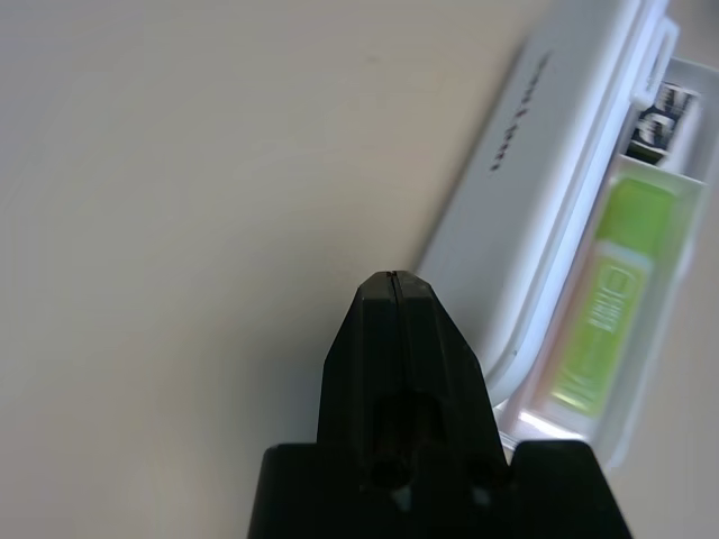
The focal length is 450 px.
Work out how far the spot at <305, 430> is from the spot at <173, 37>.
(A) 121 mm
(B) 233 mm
B
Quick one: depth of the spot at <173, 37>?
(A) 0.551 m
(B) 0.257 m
B
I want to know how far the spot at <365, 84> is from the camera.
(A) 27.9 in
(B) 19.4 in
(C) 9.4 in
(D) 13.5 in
C
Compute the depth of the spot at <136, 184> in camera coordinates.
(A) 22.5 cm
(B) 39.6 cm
A
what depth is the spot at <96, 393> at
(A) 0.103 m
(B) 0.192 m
B
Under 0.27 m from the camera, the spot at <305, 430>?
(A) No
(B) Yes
B
